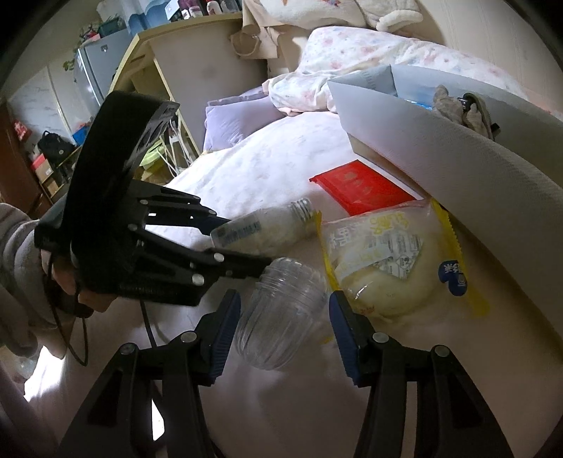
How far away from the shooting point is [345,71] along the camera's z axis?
1.156ft

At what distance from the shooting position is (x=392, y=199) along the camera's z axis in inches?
6.55

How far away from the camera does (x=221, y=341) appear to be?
0.08m

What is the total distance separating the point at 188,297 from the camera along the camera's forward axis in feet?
0.33

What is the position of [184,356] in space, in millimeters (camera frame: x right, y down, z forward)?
(-36, 41, 62)

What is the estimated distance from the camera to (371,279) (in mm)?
108

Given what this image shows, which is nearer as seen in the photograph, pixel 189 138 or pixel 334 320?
pixel 334 320

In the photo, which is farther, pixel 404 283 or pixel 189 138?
pixel 189 138

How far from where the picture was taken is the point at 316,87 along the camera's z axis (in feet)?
1.14

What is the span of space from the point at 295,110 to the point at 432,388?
50.5 centimetres

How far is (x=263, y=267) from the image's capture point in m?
0.15

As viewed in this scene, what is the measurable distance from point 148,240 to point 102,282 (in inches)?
1.49

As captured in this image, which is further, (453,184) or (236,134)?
(236,134)

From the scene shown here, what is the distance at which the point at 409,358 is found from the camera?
0.06 metres

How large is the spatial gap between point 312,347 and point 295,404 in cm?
3.6

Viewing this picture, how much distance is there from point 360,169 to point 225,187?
0.17 meters

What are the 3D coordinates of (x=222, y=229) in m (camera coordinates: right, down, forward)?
(-0.043, -0.008, 0.146)

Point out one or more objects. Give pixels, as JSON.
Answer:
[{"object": "clear ribbed plastic jar", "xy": [281, 313]}]
